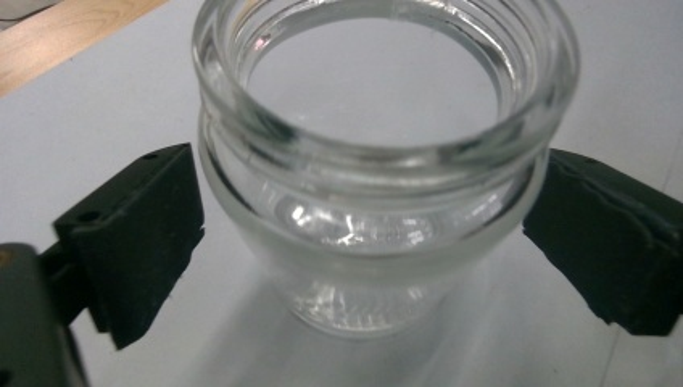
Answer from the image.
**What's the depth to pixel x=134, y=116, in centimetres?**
Approximately 18.1 centimetres

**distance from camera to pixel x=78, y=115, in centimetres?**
Approximately 18.1 centimetres

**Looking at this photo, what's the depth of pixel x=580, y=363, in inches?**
Approximately 4.8 inches

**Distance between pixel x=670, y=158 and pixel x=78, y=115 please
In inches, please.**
Approximately 11.8 inches

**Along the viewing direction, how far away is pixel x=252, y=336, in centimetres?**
Approximately 12.7 centimetres

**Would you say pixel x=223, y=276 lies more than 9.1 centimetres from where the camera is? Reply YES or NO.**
YES

